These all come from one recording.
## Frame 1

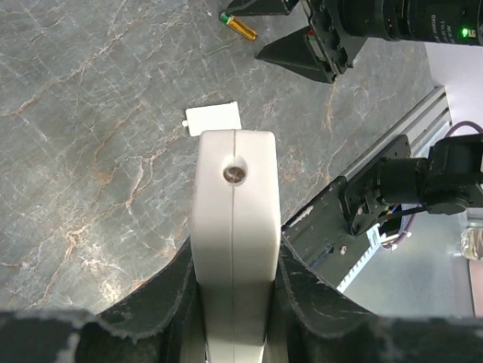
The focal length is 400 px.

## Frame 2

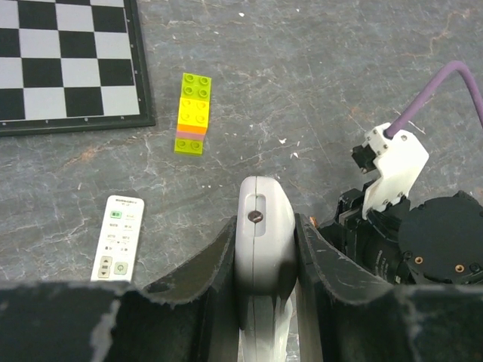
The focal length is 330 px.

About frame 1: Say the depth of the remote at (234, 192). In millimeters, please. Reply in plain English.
92 millimeters.

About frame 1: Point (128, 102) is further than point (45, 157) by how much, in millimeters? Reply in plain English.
by 42 millimeters

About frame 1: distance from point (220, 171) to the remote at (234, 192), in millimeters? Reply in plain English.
I get 7 millimeters.

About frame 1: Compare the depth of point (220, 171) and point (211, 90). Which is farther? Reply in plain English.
Point (211, 90) is deeper.

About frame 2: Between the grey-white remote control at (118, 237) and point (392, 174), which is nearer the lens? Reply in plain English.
Point (392, 174), by the look of it.

